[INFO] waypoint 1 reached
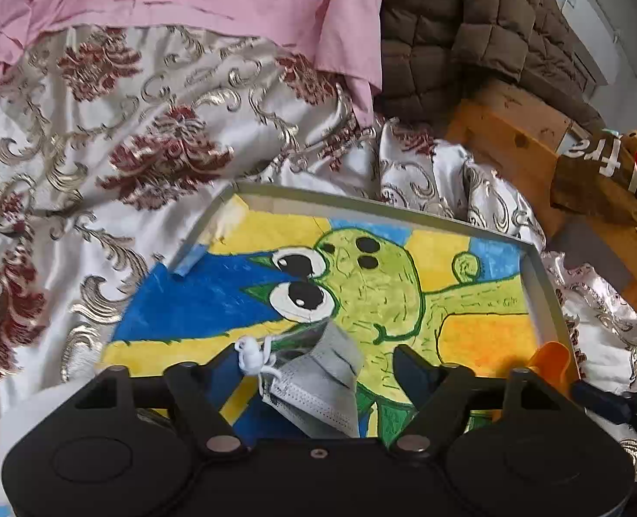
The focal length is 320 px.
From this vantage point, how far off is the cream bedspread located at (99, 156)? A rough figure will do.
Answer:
Around 30 centimetres.
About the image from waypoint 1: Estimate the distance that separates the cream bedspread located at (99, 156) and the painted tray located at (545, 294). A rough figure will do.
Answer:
Around 51 centimetres.
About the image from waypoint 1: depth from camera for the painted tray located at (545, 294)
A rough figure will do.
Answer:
Around 27 centimetres.
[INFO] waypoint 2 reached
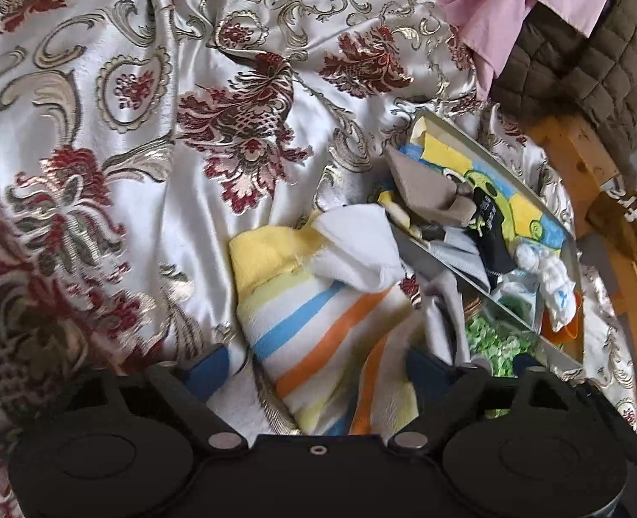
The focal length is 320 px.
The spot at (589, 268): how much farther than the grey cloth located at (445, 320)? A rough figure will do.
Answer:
Around 30 centimetres.
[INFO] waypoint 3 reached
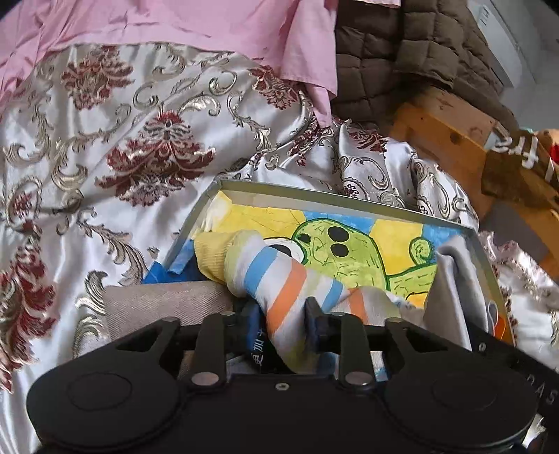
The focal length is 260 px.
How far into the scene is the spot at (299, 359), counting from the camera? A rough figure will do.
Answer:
Around 13 centimetres.
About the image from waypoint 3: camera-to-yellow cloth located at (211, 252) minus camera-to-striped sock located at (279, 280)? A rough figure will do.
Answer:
Around 4 centimetres.
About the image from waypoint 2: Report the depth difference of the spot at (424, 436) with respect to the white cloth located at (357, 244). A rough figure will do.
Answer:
Around -13 centimetres.
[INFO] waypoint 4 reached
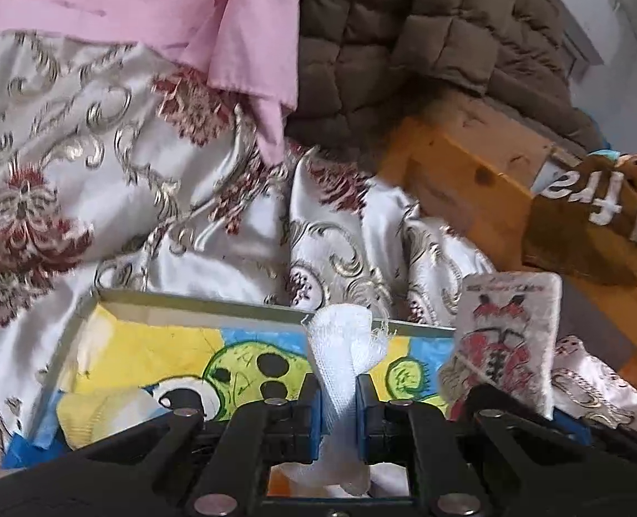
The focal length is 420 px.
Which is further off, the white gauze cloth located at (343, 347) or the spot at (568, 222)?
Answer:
The spot at (568, 222).
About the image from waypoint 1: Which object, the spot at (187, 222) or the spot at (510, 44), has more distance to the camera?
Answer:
The spot at (510, 44).
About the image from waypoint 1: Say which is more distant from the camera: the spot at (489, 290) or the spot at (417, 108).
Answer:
The spot at (417, 108).
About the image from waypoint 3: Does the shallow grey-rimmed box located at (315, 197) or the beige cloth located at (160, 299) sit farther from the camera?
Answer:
The shallow grey-rimmed box.
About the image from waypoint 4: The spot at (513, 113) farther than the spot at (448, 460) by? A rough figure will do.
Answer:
Around 49 centimetres.
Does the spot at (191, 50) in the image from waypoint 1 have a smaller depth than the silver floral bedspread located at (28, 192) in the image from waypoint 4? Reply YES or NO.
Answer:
NO.
